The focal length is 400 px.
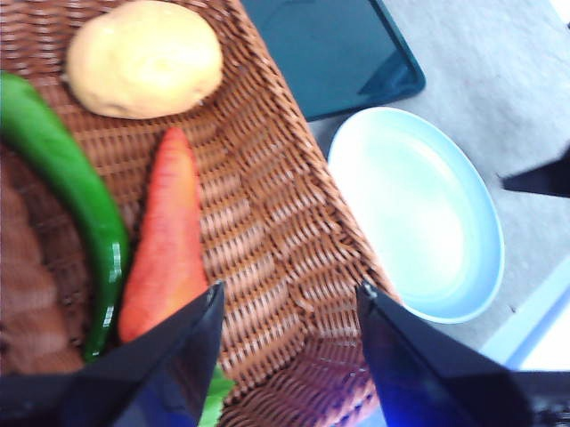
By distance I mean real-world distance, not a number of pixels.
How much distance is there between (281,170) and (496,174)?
0.316 metres

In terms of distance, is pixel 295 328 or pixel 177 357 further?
pixel 295 328

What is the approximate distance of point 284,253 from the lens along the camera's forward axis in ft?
0.906

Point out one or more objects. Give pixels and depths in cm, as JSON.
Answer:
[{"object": "brown wicker basket", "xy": [268, 241], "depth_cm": 28.0}, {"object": "long green pepper", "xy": [76, 190], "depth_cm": 20.7}, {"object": "potato", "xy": [144, 58], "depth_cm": 22.1}, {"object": "carrot", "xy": [165, 250], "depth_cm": 21.5}]

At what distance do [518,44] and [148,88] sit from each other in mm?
634

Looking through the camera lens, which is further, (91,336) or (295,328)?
(91,336)

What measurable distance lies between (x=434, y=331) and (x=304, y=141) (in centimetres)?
19.4

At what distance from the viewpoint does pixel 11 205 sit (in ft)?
0.647

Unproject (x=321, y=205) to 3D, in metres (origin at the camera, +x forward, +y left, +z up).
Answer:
(0.261, -0.019, 0.006)

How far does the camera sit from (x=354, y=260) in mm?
256

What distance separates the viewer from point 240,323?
0.825ft

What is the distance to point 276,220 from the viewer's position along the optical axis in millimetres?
277

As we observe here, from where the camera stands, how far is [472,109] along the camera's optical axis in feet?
1.644

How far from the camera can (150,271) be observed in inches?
8.21

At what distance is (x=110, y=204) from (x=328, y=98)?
0.233m

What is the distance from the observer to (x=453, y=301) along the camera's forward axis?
1.165 ft

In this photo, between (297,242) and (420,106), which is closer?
(297,242)

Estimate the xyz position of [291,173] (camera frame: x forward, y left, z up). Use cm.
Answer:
(26.9, 0.0, 2.7)
